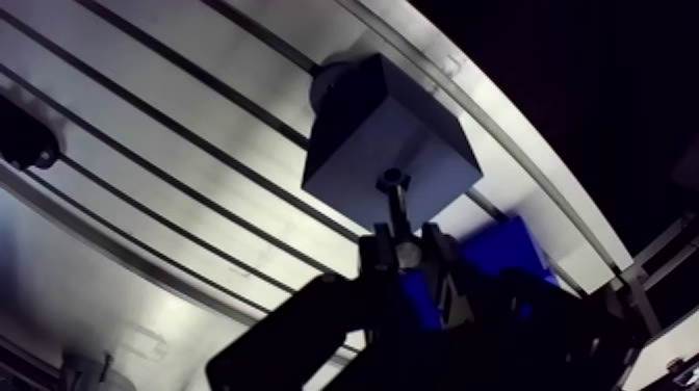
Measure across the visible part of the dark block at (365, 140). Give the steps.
Real size ≈ 10.2 cm
Opposite edges: (322, 103), (444, 207)
Apparent size = √((444 − 322)² + (207 − 103)²) = 160 px
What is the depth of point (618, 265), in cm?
36.1
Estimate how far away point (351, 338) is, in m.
0.45
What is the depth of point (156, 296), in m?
0.41
